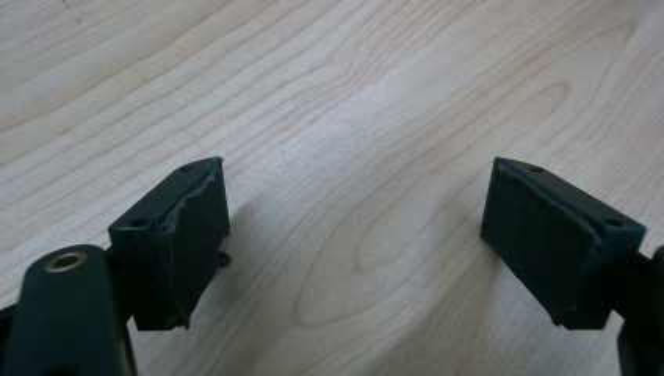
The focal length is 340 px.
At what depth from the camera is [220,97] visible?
121 mm

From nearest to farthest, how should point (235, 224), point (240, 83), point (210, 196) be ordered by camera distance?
1. point (210, 196)
2. point (235, 224)
3. point (240, 83)

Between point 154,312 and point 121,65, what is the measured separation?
0.339ft

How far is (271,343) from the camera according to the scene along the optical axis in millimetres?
88

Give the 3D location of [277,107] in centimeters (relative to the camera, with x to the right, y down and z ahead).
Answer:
(-1.8, -2.8, 11.9)

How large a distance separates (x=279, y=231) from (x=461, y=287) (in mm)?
54

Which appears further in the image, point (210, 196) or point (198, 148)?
point (198, 148)

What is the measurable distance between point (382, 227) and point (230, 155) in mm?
54

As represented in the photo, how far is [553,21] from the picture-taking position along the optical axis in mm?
139

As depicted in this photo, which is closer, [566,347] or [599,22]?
[566,347]

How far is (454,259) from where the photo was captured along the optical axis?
0.320 feet

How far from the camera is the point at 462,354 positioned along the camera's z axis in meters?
0.087

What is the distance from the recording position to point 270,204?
0.104 m

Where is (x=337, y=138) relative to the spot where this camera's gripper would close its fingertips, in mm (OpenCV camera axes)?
(-8, -23, 2)

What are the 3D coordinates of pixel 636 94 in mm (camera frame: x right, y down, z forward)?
(112, -34, 123)

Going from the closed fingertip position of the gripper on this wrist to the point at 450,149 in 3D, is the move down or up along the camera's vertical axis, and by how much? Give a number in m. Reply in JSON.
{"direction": "up", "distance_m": 0.019}

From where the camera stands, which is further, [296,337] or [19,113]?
[19,113]

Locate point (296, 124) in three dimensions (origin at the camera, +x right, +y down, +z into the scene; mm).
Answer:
(-11, -22, 116)

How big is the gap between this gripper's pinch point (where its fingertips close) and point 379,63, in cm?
5.6

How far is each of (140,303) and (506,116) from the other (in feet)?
0.400

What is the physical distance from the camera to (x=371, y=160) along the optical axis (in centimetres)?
11.1

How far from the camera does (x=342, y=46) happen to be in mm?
132

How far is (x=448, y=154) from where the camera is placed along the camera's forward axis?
11.2 centimetres

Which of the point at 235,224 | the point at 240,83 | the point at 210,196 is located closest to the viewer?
the point at 210,196

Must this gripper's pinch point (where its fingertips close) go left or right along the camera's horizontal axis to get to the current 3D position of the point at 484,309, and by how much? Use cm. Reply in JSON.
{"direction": "right", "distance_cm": 3.1}

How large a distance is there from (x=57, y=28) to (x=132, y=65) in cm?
3.9

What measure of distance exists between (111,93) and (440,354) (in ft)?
0.447
